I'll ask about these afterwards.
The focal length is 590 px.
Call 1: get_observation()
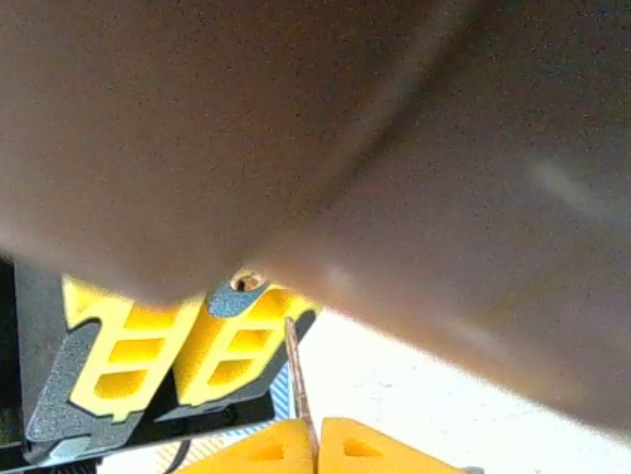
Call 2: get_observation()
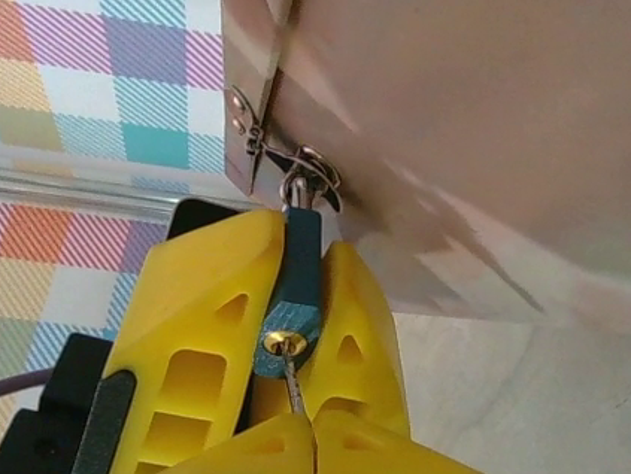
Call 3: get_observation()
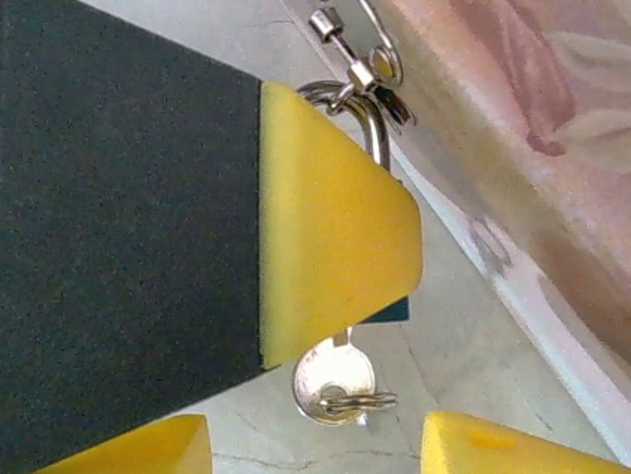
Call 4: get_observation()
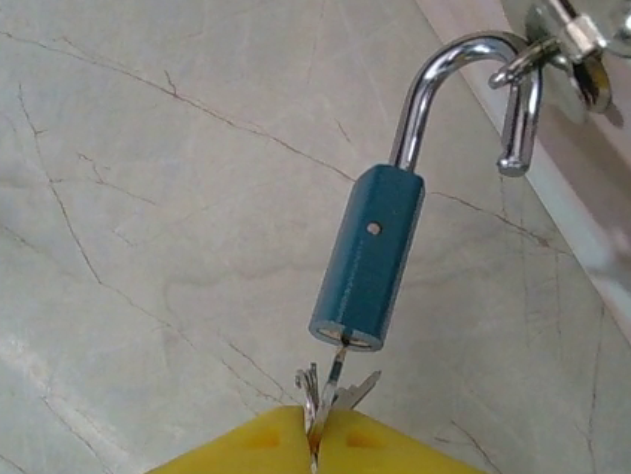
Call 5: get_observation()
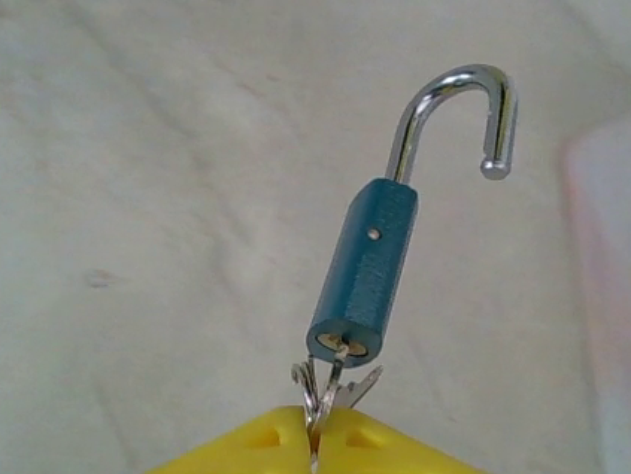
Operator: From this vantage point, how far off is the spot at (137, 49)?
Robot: 0.191 m
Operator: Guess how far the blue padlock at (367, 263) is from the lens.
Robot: 0.077 m
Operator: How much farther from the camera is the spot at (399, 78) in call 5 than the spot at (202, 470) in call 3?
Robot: 0.134 m
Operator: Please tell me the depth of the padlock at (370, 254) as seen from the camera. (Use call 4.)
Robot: 0.082 m
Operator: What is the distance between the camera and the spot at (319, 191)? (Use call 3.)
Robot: 0.073 m
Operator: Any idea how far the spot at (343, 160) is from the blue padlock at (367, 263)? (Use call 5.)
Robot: 0.137 m
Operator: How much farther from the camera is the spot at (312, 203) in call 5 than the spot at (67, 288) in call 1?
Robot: 0.103 m
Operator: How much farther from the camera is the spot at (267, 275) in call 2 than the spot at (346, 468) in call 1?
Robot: 0.030 m
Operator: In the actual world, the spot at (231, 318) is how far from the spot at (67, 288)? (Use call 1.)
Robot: 0.033 m
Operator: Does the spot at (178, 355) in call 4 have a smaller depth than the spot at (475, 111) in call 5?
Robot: yep
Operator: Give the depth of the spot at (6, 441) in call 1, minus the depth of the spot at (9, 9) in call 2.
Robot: -0.465 m
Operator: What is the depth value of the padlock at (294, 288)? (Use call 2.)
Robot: 0.103 m
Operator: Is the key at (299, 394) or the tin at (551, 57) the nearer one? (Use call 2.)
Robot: the tin
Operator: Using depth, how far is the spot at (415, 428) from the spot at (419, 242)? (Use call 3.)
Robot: 0.069 m
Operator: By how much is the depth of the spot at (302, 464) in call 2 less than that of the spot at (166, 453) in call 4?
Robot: 0.063 m
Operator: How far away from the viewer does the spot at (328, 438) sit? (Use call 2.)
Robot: 0.081 m
